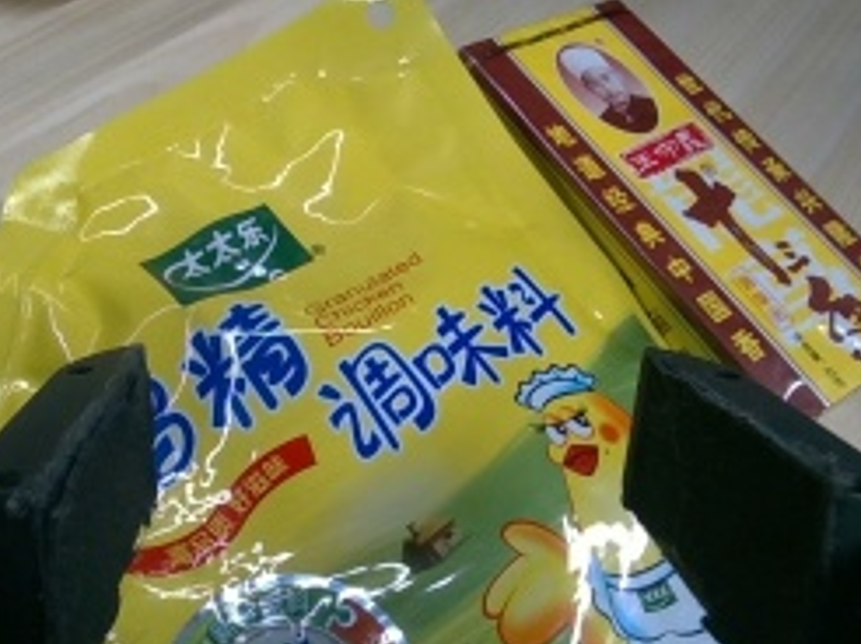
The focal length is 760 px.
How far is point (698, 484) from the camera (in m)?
0.086
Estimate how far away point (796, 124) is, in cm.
23.9
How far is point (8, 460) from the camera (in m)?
0.072
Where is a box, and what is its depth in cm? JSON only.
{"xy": [771, 292], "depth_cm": 17.1}
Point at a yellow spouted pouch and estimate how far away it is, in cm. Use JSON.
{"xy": [411, 603], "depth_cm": 12.9}
